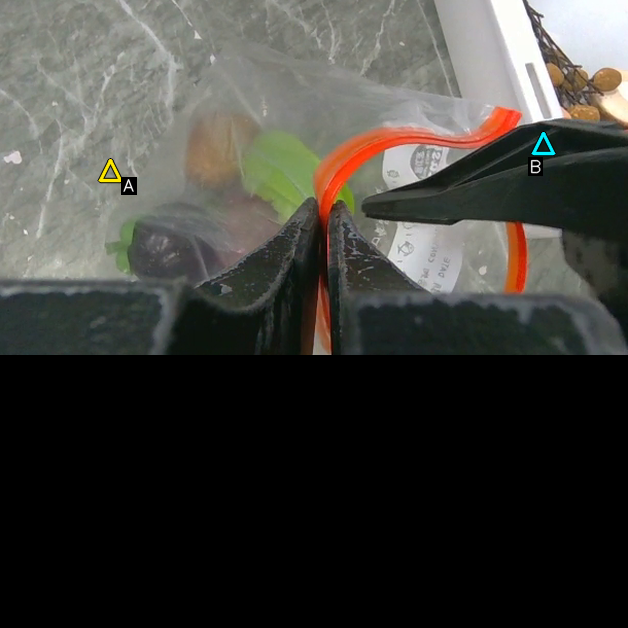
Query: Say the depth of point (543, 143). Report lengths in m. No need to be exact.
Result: 0.15 meters.
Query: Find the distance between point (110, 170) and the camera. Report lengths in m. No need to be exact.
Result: 0.37 meters.
